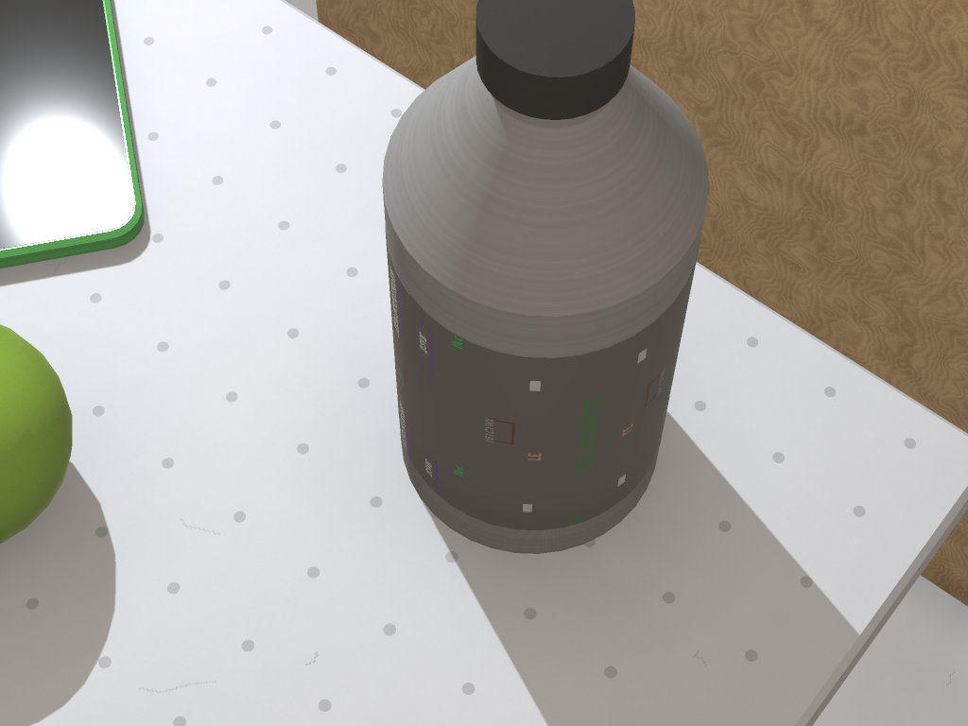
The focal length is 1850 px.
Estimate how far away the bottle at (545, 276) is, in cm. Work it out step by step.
Physical size ≈ 6.6 cm
Endpoints: (388, 276), (693, 276)
Size in pixels = 693 - 388 = 305 px
Depth = focal length · physical size / size in pixels = 1850 · 6.6 / 305 = 40.0 cm
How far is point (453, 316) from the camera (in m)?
0.389
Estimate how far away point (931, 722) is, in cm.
129.4
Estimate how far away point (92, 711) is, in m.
0.461
